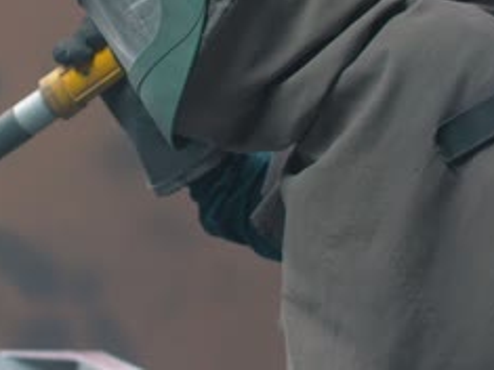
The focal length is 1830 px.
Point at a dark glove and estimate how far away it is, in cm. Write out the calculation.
Pixel: (141, 122)
Endpoints: (70, 36), (192, 181)
Apparent size = sqrt((192 - 70)**2 + (181 - 36)**2) = 189 px
Real size ~ 22.5 cm
Depth = focal length * real size / apparent size = 1830 * 22.5 / 189 = 217.9 cm
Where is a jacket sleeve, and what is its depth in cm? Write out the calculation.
Pixel: (234, 200)
Endpoints: (225, 158), (257, 253)
Apparent size = sqrt((257 - 225)**2 + (253 - 158)**2) = 100 px
Real size ~ 12.2 cm
Depth = focal length * real size / apparent size = 1830 * 12.2 / 100 = 223.3 cm
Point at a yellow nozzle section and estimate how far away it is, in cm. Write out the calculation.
Pixel: (80, 83)
Endpoints: (47, 101), (118, 64)
Apparent size = sqrt((118 - 47)**2 + (101 - 64)**2) = 80 px
Real size ~ 9.6 cm
Depth = focal length * real size / apparent size = 1830 * 9.6 / 80 = 219.6 cm
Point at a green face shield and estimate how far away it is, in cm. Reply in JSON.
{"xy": [148, 7], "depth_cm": 193.3}
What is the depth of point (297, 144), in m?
1.833
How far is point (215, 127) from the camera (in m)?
1.867
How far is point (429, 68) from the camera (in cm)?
175.8
